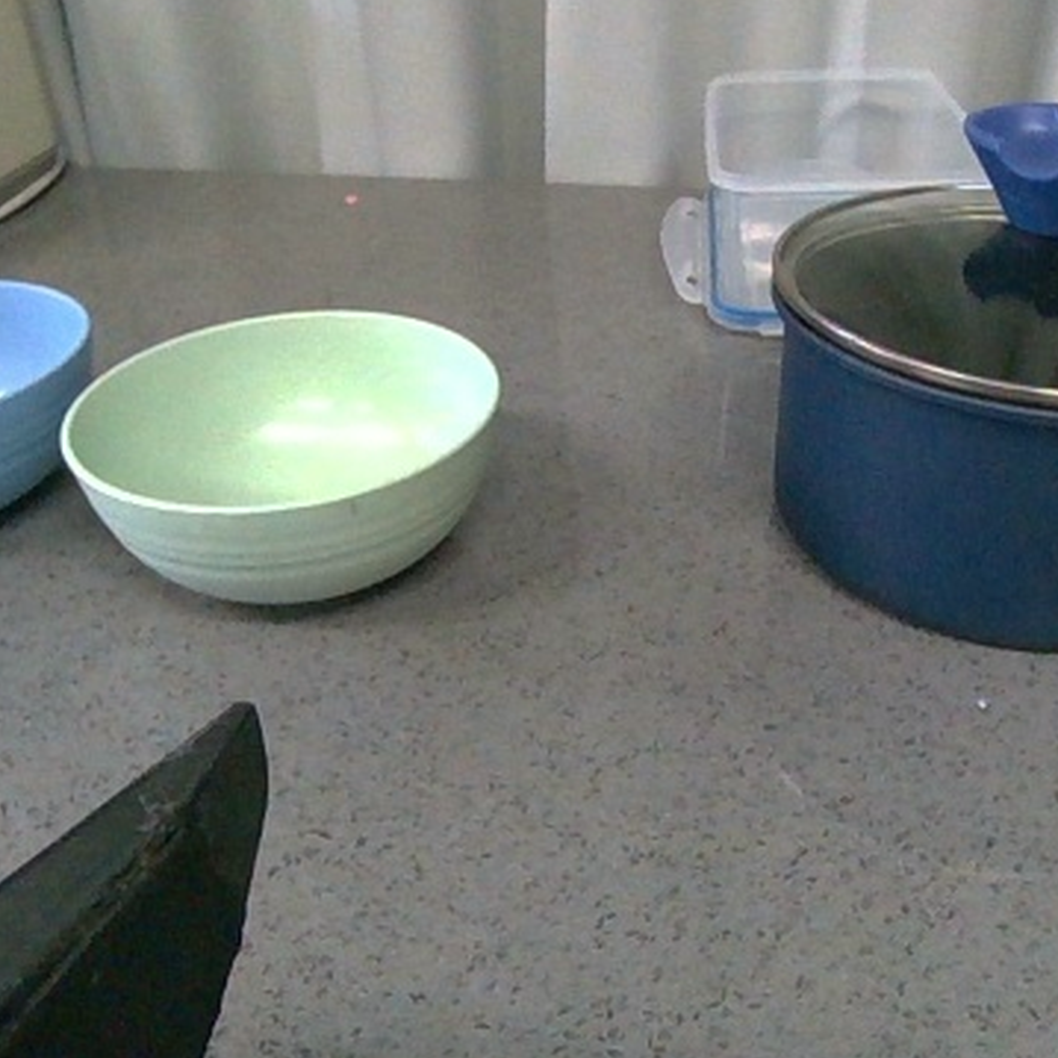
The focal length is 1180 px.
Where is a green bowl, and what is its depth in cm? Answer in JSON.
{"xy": [290, 458], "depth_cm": 42.0}
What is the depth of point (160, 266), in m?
0.627
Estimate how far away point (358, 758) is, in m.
0.309
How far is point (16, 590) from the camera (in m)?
0.374
